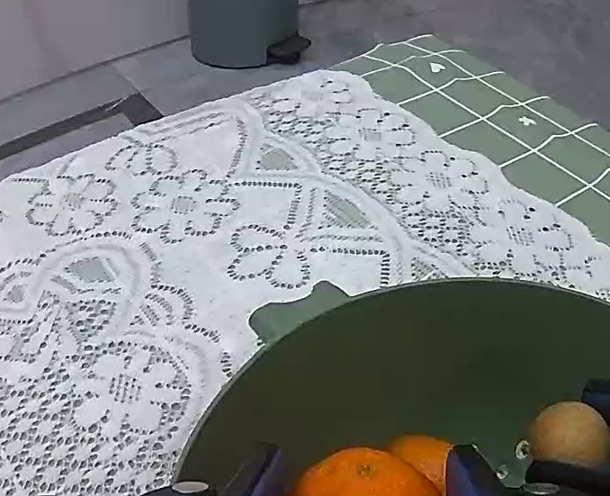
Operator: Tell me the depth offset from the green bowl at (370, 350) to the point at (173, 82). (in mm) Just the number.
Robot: 1189
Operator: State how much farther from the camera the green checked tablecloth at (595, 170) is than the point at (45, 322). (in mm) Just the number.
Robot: 103
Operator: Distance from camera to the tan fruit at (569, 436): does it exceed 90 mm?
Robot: yes
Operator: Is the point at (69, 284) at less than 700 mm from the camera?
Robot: yes
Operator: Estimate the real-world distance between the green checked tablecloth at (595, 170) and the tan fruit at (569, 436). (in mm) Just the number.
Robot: 297
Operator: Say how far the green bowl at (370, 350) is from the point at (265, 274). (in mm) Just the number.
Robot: 133
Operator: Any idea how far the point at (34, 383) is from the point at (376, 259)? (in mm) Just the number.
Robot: 189
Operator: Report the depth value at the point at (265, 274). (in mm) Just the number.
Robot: 354
